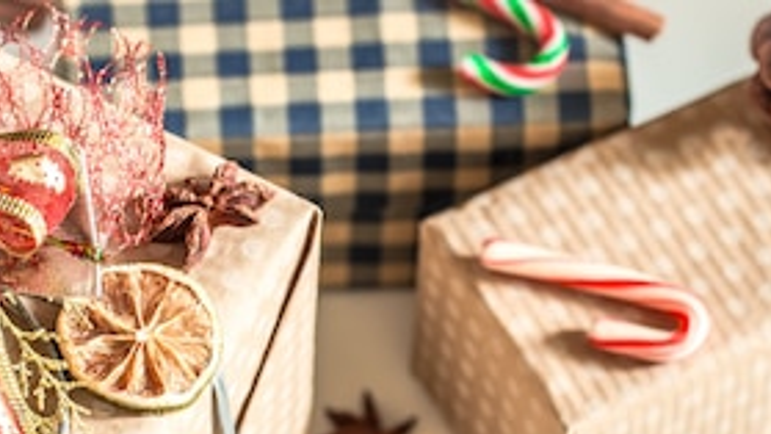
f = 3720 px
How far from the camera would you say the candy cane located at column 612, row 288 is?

The distance between the lens and the candy cane located at column 612, row 288 is 1076 mm.

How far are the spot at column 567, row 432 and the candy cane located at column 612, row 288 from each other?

The real-world distance between the spot at column 567, row 432 and the candy cane located at column 612, row 288 is approximately 48 mm.

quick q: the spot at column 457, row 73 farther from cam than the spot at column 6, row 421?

Yes

